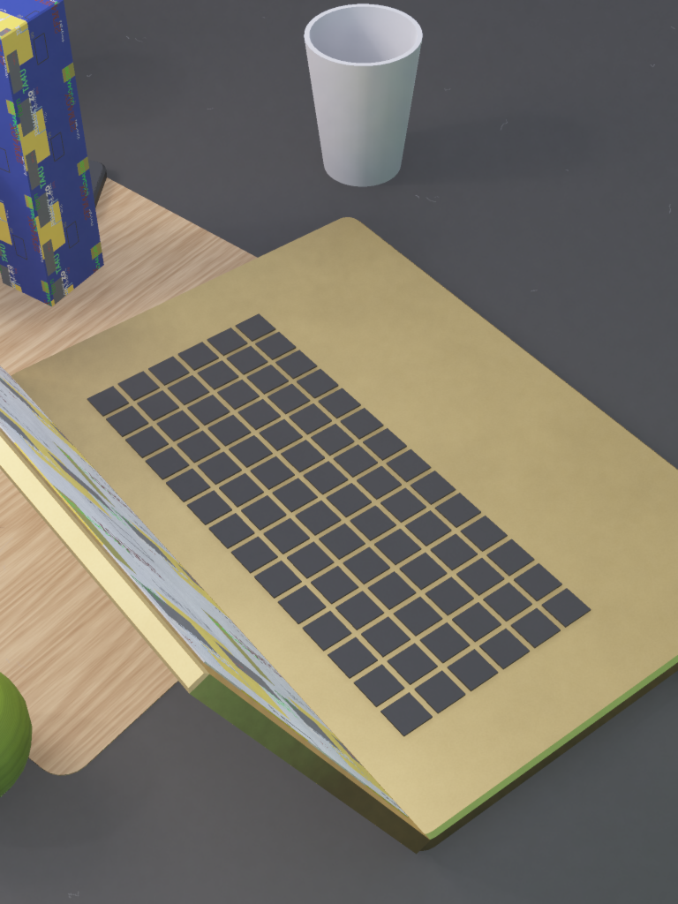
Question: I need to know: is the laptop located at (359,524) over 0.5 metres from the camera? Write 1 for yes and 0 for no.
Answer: 1

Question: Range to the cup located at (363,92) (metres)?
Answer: 0.87 metres

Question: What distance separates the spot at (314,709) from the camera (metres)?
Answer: 0.64 metres

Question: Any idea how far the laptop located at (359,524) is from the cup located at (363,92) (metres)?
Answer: 0.29 metres

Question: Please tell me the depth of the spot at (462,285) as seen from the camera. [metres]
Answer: 0.86 metres

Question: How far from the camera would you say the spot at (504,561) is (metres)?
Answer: 0.70 metres

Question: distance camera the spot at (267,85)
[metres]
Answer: 1.01 metres

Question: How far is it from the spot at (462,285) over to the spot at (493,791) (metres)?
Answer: 0.34 metres

